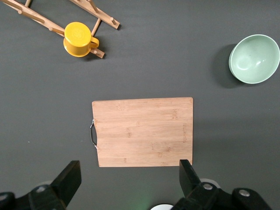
Q1. Do you know how wide the wooden cutting board at (142,131) is? (Unit: mm)
A1. 326

